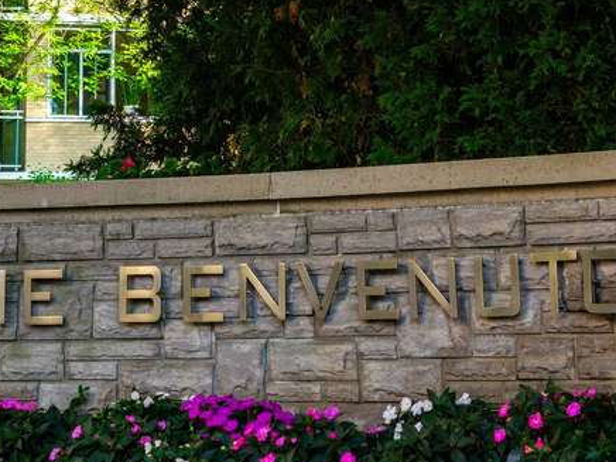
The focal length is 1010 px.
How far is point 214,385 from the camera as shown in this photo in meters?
5.50

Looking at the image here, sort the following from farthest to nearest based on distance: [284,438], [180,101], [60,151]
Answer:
[60,151]
[180,101]
[284,438]

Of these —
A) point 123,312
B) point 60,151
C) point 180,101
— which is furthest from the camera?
point 60,151

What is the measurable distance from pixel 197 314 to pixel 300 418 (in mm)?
918

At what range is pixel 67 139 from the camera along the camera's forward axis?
18.9 metres

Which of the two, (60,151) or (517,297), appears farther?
(60,151)

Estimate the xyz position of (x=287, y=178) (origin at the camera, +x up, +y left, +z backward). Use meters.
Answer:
(0.29, 0.11, -5.48)

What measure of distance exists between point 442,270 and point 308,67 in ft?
6.61

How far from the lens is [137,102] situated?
13.0 metres

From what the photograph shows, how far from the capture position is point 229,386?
215 inches

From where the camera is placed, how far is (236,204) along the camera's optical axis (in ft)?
18.3

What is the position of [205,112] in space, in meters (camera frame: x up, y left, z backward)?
(0.93, 0.80, -7.81)

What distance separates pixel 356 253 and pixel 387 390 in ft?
2.42

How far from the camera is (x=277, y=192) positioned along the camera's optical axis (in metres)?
5.51

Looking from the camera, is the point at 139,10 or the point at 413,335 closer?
the point at 413,335

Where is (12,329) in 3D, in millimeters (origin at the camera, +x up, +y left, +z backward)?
(-569, 1700, -5694)

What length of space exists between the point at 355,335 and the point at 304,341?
0.28m

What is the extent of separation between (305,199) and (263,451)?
1.48m

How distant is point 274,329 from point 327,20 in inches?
83.8

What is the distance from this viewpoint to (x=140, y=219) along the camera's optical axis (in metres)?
5.66

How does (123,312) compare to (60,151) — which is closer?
(123,312)

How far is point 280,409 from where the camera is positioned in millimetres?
5172

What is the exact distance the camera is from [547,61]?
18.2 ft
